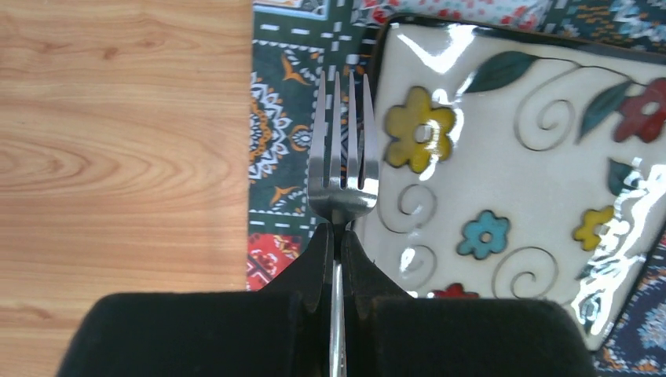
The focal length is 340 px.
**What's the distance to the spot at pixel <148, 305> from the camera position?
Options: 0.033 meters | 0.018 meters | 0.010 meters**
0.033 meters

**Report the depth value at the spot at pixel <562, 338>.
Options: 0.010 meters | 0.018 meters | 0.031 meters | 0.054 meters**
0.031 meters

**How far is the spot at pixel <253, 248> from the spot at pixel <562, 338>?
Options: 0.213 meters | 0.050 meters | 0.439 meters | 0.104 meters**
0.213 meters

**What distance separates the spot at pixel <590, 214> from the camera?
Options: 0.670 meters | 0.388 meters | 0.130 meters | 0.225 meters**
0.225 meters

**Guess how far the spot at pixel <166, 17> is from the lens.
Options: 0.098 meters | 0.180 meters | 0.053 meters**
0.180 meters

